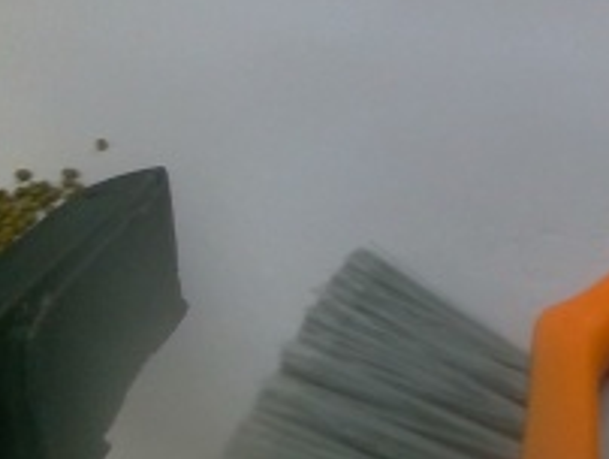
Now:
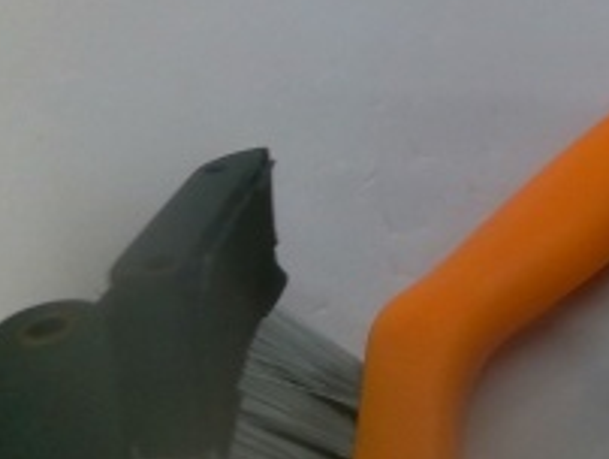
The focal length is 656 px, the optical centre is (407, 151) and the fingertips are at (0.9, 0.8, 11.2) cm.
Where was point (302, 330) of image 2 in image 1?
[474, 326]
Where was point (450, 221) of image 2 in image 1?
[578, 279]
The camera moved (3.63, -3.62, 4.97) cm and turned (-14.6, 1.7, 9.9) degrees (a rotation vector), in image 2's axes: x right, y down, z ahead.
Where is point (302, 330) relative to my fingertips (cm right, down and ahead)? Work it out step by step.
Same point in image 1: (474, 326)
Lens distortion: small
Without the rotation = (474, 326) rotated by (14.6, -1.7, -9.9) degrees = (466, 144)
Shift in y = 144 − 330 = -186 px
Pixels from centre = 144 − 151 = -7 px
Depth = (focal length × move down − pixels from centre × move ahead) / shift = (656 × (-3.62) − (-7) × 4.97) / (-186) = (-2374.72 − (-34.79)) / (-186) = -2339.93 / (-186) = 12.6 cm
Right of the camera = (x − centre x) × depth / focal length = (302 − 407) × 12.6 / 656 = -2.0 cm
Down from the camera = (y − centre y) × depth / focal length = (330 − 151) × 12.6 / 656 = 3.4 cm
Offset = (right, down, depth) − fingertips = (-2.0, 3.4, 12.6) − (0.9, 0.8, 11.2) = (-2.9, 2.6, 1.4) cm
Between the fingers? no
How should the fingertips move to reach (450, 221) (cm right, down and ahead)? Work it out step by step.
Same point in image 1: (578, 279)
Lens distortion: small
Without the rotation = (578, 279) rotated by (14.6, -1.7, -9.9) degrees = (560, 82)
Shift in y = 82 − 221 = -139 px
Pixels from centre = 82 − 151 = -69 px
Depth = (focal length × move down − pixels from centre × move ahead) / shift = (656 × (-3.62) − (-69) × 4.97) / (-139) = (-2374.72 − (-342.93)) / (-139) = -2031.79 / (-139) = 14.6 cm
Right of the camera = (x − centre x) × depth / focal length = (450 − 407) × 14.6 / 656 = 1.0 cm
Down from the camera = (y − centre y) × depth / focal length = (221 − 151) × 14.6 / 656 = 1.6 cm
Offset = (right, down, depth) − fingertips = (1.0, 1.6, 14.6) − (0.9, 0.8, 11.2) = (0.1, 0.8, 3.4) cm
Between the fingers? no
